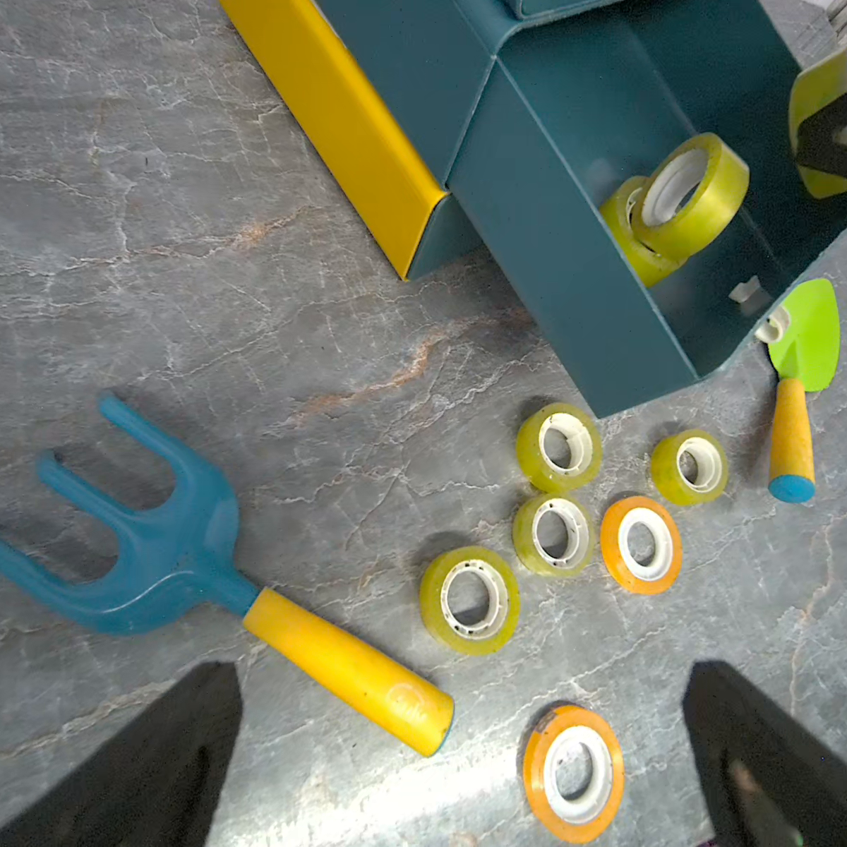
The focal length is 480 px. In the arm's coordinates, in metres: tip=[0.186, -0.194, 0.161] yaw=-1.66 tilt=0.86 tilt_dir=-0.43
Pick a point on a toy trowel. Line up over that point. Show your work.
Toy trowel: at (802, 327)
Where the gripper would land: (348, 632)
Offset right in the picture ≈ 0.358 m
Offset up in the picture ≈ 0.206 m
Picture right, in the arm's axes = (cos(yaw), sin(yaw)) = (cos(-1.66), sin(-1.66)) = (-0.089, -0.996)
Picture up, in the arm's axes = (-sin(yaw), cos(yaw)) = (0.996, -0.089)
Move = offset right × picture right + offset up × picture up = 0.358 × (-0.089, -0.996) + 0.206 × (0.996, -0.089) = (0.173, -0.375) m
New position = tip + move = (0.186, -0.194) + (0.173, -0.375) = (0.359, -0.569) m
Distance to move = √(0.173² + (-0.375)²) = 0.413 m
Lined up before the move (within 0.02 m)? 0.413 ≥ 0.02, so no
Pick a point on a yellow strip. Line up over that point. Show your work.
Yellow strip: at (341, 113)
Where the gripper would land: (348, 632)
Offset right in the picture ≈ -0.025 m
Offset up in the picture ≈ 0.231 m
Picture right, in the arm's axes = (cos(yaw), sin(yaw)) = (cos(-1.66), sin(-1.66)) = (-0.089, -0.996)
Picture up, in the arm's axes = (-sin(yaw), cos(yaw)) = (0.996, -0.089)
Move = offset right × picture right + offset up × picture up = -0.025 × (-0.089, -0.996) + 0.231 × (0.996, -0.089) = (0.232, 0.004) m
New position = tip + move = (0.186, -0.194) + (0.232, 0.004) = (0.418, -0.190) m
Distance to move = √(0.232² + 0.004²) = 0.232 m
Lined up before the move (within 0.02 m)? 0.232 ≥ 0.02, so no
